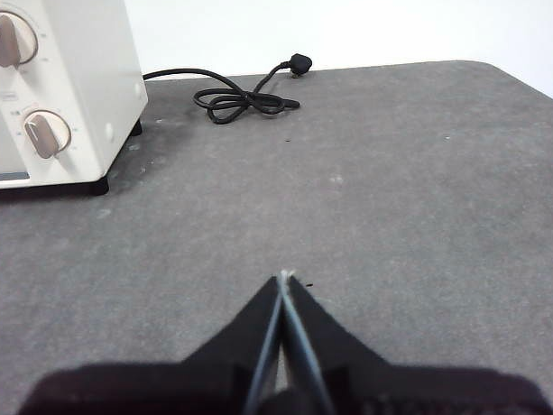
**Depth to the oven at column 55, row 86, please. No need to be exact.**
33cm

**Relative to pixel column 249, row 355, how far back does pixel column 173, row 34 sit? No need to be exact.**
61cm

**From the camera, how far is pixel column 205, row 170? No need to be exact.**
45cm

